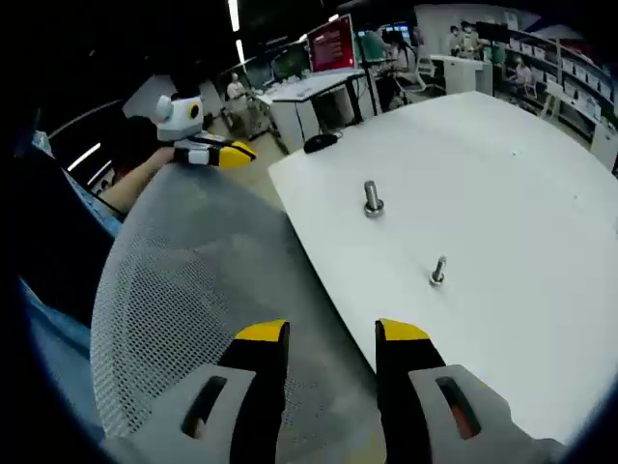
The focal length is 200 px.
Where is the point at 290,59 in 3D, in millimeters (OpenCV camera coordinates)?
(-666, -3539, 3040)

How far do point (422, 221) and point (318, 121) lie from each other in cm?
217.9

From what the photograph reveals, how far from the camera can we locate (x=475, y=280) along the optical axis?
230 mm

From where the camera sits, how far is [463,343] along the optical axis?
0.607ft

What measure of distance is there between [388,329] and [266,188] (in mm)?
2331

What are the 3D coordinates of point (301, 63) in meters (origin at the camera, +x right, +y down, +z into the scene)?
(-0.408, -3.291, 2.966)

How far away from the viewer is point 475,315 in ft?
0.658

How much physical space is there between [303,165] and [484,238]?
499 millimetres

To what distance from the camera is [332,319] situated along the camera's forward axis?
0.931ft

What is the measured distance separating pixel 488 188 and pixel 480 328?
286 millimetres

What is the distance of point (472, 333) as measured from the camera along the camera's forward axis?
18.7cm

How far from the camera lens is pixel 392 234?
0.332 meters

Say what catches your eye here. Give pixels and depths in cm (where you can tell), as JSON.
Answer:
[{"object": "table", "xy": [521, 184]}, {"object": "stud", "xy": [373, 198], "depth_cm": 34.1}]

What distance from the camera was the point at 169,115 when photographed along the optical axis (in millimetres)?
221

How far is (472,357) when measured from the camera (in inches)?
6.61

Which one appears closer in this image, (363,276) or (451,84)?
(363,276)

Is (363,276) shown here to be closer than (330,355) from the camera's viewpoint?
No

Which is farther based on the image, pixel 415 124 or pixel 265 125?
pixel 265 125
